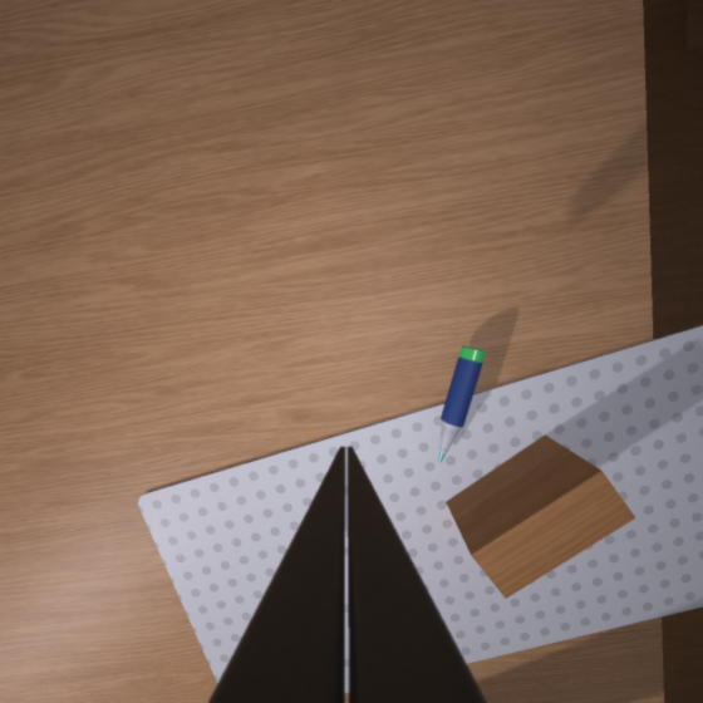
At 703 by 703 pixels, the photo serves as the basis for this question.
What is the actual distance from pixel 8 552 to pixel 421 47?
53.1 cm

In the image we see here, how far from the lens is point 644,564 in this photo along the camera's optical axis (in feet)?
0.76

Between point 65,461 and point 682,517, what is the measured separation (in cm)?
51.5

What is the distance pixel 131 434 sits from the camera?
0.763 ft

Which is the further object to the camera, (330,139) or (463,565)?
(463,565)

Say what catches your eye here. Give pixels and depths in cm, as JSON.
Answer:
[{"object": "marker", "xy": [460, 396], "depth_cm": 20.2}, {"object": "block", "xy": [536, 514], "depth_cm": 17.4}]

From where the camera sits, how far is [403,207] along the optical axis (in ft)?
0.67

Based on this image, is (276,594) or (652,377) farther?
(652,377)

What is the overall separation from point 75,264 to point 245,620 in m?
0.33

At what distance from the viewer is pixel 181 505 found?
0.776 feet

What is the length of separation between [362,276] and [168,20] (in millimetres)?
221

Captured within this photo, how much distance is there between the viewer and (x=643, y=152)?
0.20 metres

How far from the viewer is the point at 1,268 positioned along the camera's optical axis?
0.715ft

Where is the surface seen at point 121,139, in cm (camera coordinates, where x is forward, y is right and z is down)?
(20.4, -16.9, -15.5)

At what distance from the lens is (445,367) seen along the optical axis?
21.9cm

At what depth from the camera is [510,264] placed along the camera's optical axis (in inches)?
8.21

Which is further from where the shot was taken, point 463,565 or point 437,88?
point 463,565

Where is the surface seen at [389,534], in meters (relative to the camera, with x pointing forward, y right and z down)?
(0.077, 0.011, 0.050)
